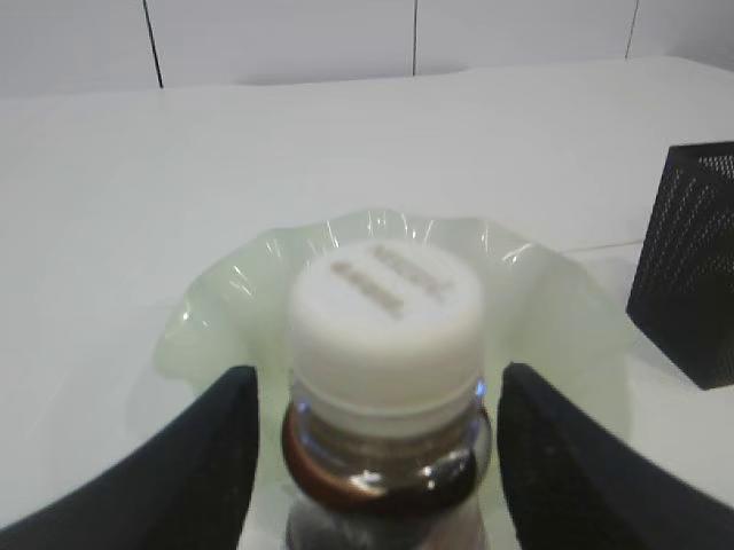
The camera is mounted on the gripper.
side shift to align with the bottle at (388,432) - 0.1 cm to the right
